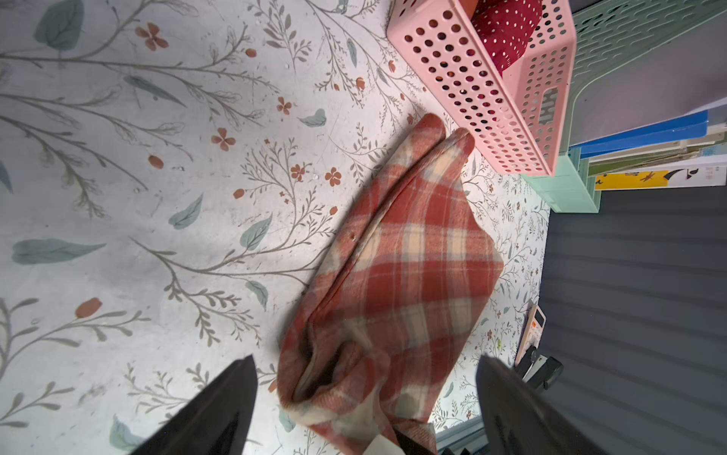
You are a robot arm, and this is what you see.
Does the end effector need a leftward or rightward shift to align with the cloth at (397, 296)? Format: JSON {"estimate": "right"}
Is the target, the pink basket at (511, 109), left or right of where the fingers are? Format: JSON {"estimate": "right"}
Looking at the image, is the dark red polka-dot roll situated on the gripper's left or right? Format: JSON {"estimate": "right"}
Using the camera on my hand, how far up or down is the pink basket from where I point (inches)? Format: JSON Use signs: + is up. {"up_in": 2.7}
